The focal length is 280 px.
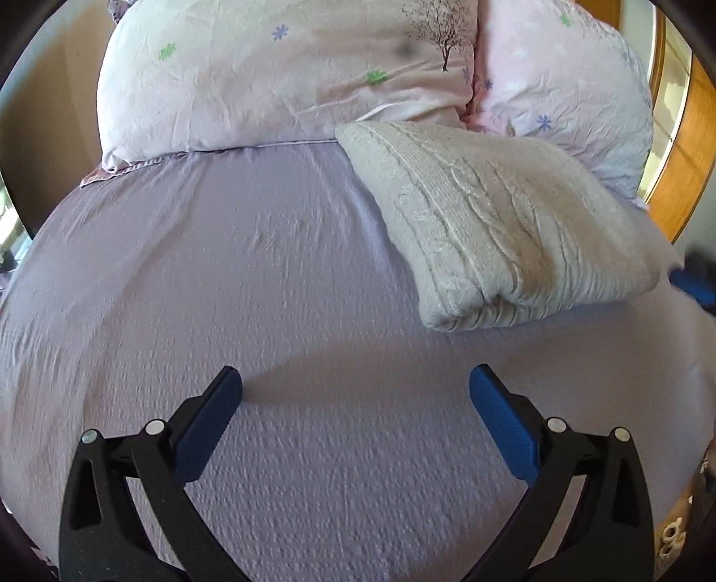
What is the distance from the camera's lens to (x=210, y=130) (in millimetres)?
235

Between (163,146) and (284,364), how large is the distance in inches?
12.46

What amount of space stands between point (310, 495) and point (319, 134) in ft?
1.020

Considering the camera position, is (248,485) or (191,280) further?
(191,280)

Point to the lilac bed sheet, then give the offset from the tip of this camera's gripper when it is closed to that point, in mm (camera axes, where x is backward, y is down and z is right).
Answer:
(223,278), offset (-11, -43, -75)

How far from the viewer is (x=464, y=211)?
0.108m

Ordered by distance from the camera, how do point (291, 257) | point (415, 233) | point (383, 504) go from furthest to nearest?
point (291, 257) → point (415, 233) → point (383, 504)

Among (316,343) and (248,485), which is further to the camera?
(316,343)

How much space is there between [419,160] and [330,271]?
0.076m

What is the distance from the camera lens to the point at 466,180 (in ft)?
0.385

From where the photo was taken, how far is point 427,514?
0.251 feet

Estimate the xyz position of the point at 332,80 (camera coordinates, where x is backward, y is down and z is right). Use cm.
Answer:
(-22.3, -22.1, -2.6)

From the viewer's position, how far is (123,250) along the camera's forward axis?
0.154m

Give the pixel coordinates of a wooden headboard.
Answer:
(684, 148)

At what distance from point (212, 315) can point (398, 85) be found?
0.952ft

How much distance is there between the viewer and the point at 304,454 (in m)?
0.090

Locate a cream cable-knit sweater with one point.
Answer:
(500, 228)

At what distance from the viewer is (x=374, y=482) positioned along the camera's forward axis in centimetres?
8.5

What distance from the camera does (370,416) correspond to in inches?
4.00

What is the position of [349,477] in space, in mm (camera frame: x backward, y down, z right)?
(-86, 68, -3)
